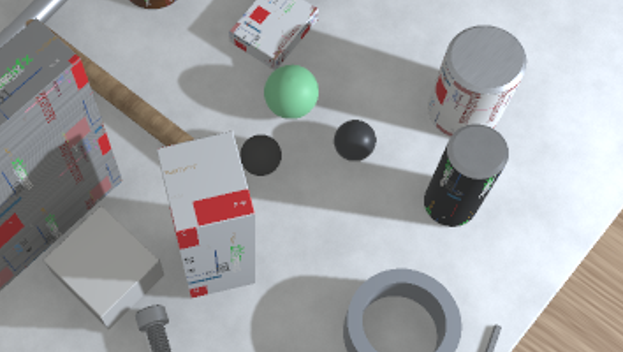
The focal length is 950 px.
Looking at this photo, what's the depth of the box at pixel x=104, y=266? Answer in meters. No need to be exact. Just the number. 0.90
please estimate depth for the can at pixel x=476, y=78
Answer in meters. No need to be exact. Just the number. 0.93
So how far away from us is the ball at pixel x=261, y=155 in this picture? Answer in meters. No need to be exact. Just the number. 0.96
